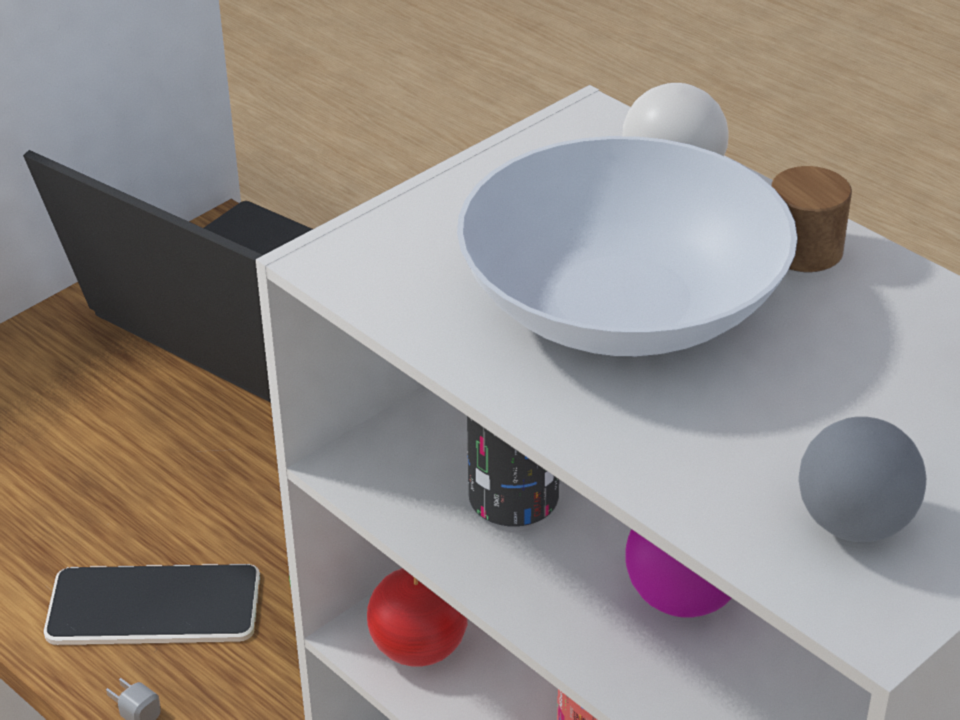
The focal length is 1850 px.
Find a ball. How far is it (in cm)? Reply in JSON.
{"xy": [862, 479], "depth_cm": 80.7}
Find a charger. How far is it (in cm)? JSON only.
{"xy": [137, 702], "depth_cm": 133.7}
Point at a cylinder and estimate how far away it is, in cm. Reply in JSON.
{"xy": [816, 214], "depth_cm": 97.9}
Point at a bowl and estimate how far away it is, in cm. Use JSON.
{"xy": [626, 243], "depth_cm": 101.8}
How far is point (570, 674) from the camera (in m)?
0.98
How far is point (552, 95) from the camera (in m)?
3.48
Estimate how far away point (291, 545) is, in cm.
115.3
